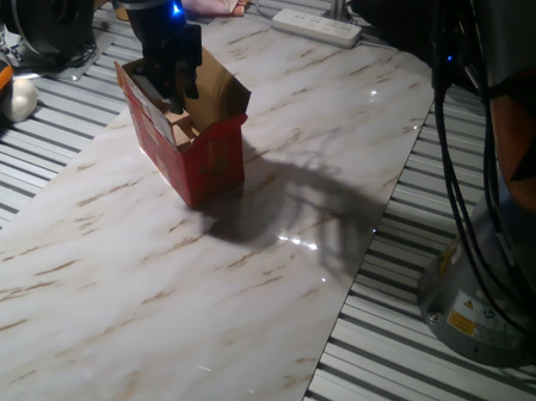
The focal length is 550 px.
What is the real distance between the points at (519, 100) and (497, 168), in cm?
7.3
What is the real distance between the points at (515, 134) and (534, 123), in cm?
2.0
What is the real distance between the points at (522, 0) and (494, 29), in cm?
3.6
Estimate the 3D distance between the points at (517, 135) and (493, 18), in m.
0.106
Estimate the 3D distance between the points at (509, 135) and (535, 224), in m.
0.093
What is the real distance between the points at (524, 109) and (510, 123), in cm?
1.9
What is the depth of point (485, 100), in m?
0.532
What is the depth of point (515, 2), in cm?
46.4
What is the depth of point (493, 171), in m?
0.546
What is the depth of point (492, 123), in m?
0.524
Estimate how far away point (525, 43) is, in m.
0.471
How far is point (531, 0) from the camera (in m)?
0.454
